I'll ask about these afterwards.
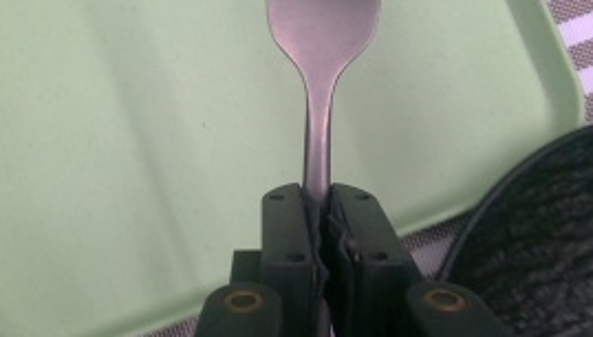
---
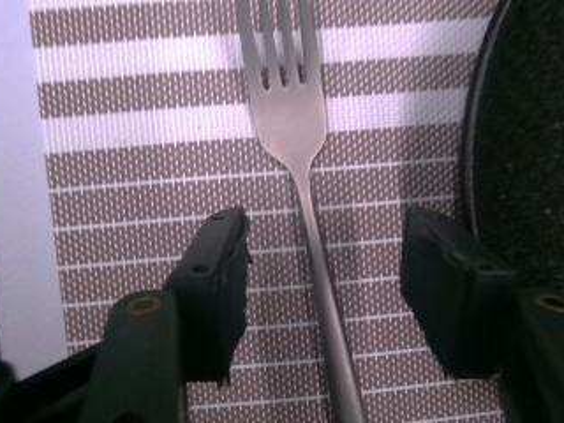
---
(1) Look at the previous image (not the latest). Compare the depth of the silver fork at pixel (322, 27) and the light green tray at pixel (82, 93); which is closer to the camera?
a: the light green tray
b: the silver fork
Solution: b
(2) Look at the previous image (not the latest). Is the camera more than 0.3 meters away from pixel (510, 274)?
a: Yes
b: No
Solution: b
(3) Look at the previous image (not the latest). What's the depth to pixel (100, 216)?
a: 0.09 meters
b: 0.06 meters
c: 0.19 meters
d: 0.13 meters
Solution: c
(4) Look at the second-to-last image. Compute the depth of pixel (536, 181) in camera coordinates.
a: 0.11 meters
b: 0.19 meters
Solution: b
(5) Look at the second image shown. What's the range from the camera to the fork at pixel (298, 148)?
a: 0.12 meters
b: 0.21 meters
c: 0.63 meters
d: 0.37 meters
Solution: a
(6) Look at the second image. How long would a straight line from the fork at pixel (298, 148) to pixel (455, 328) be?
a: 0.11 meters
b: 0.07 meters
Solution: b
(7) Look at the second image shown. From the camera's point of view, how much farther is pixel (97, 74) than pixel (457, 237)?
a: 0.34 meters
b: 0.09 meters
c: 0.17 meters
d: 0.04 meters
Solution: d
